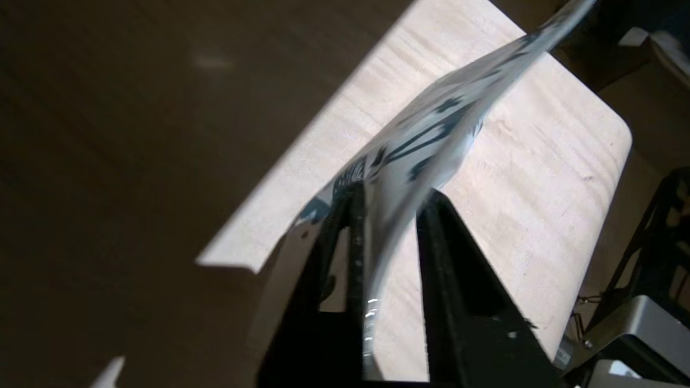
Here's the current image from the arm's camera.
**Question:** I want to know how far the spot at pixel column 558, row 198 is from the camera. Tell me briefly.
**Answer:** The camera sees the spot at pixel column 558, row 198 at a depth of 255 mm.

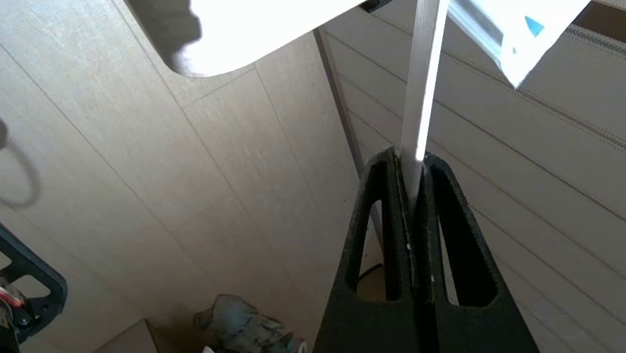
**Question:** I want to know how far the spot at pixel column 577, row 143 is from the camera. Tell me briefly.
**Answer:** The camera sees the spot at pixel column 577, row 143 at a depth of 594 mm.

